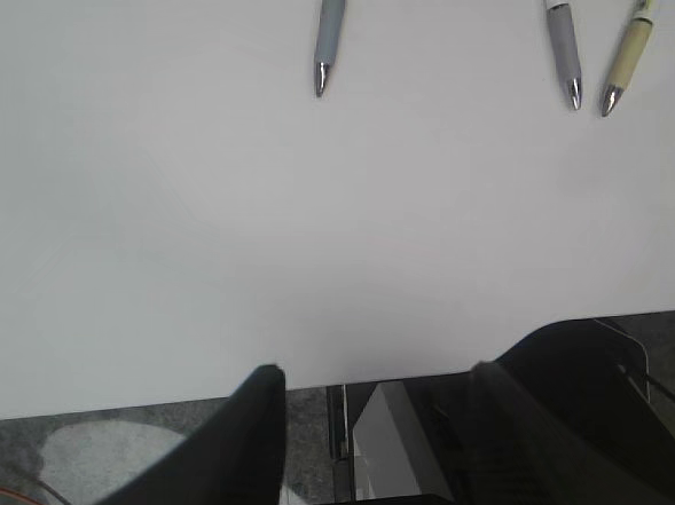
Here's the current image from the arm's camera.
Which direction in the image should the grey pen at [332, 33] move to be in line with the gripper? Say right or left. Right
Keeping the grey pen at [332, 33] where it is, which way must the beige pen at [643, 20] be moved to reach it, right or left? Left
